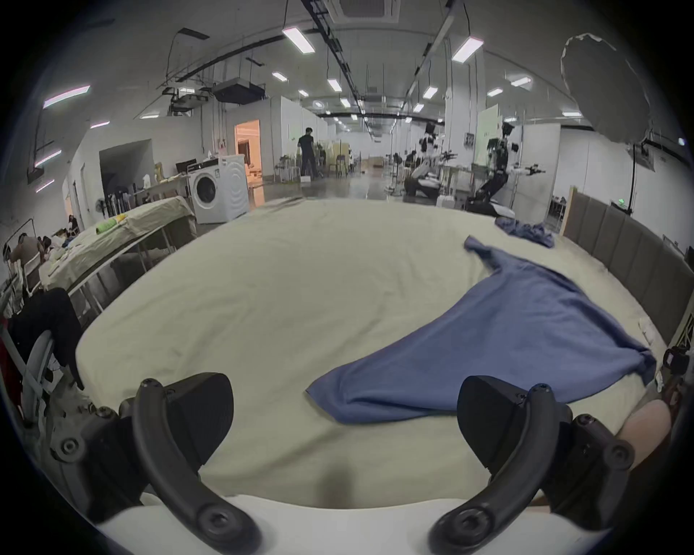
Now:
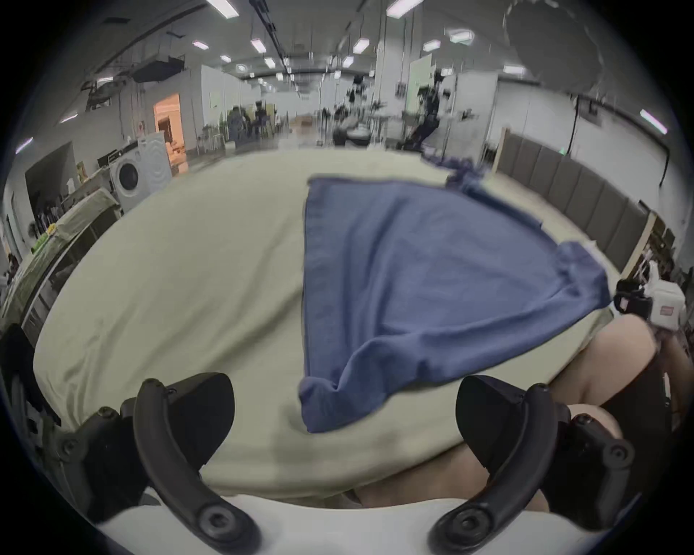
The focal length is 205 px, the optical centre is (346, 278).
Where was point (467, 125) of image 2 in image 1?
[533, 180]
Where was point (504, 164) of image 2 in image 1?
[571, 228]
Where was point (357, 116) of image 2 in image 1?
[428, 166]
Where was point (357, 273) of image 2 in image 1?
[444, 372]
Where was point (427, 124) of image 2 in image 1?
[496, 179]
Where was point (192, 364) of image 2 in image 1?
[283, 436]
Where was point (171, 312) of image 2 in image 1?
[260, 376]
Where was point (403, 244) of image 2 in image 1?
[485, 340]
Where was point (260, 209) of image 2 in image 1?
[349, 276]
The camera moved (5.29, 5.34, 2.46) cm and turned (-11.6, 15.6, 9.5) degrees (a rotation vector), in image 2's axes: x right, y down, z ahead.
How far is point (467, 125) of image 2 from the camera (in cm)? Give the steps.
Same point in image 1: (533, 180)
Lens distortion: too large to triangulate
Estimated depth ≈ 225.4 cm
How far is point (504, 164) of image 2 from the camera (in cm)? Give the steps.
Same point in image 1: (571, 228)
Lens distortion: too large to triangulate
Estimated depth ≈ 102.1 cm
